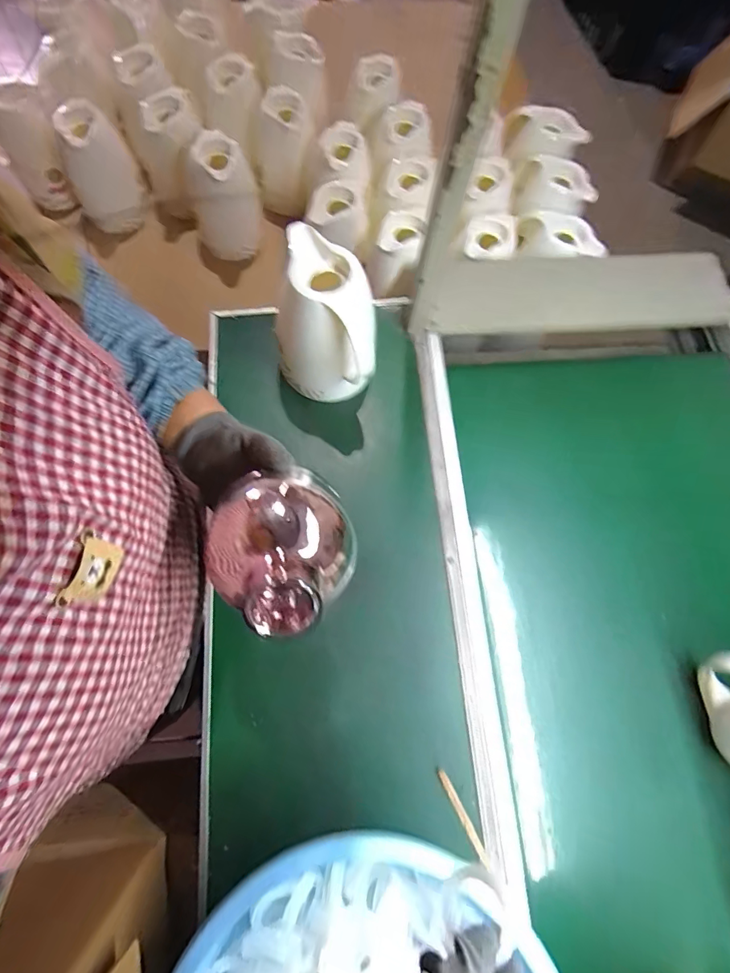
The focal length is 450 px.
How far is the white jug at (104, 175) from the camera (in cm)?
93.8
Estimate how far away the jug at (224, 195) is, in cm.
93.2
